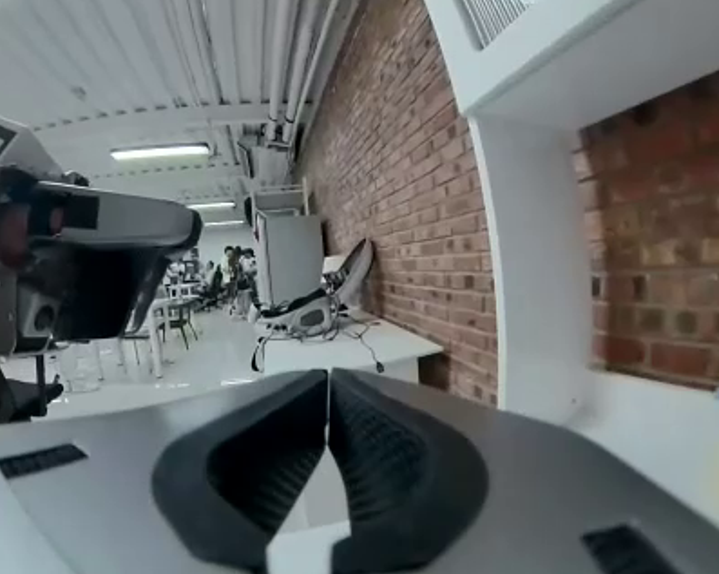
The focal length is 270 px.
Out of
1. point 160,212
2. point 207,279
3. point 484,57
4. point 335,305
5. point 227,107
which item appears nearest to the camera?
point 160,212

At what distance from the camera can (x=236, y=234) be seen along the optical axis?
3875 millimetres

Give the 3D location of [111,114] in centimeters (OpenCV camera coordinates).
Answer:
(-273.9, -180.5, 191.4)

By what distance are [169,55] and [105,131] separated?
1378 millimetres

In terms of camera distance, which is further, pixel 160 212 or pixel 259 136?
pixel 259 136

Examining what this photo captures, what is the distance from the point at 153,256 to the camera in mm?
134

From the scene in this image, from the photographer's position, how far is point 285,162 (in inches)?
130.90

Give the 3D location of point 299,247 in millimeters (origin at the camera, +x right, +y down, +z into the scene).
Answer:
(-511, -335, 2288)

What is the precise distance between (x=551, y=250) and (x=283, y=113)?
271.3cm

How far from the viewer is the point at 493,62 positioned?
0.793 ft

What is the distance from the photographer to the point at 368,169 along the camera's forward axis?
54.08 inches

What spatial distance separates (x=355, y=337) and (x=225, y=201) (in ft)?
11.39

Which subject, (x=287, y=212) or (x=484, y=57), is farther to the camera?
(x=287, y=212)

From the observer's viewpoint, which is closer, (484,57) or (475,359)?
(484,57)

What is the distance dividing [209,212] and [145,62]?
2425mm

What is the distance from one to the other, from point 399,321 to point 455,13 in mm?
1190

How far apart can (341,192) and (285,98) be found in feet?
4.13

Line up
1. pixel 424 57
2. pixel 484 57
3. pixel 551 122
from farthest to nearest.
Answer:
pixel 424 57 → pixel 551 122 → pixel 484 57

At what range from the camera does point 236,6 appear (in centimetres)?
115.4

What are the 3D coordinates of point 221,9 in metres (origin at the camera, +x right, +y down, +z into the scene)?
(-0.928, -1.898, 1.154)

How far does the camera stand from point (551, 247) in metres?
0.38

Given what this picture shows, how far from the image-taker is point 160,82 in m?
1.70

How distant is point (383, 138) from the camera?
117.0 cm
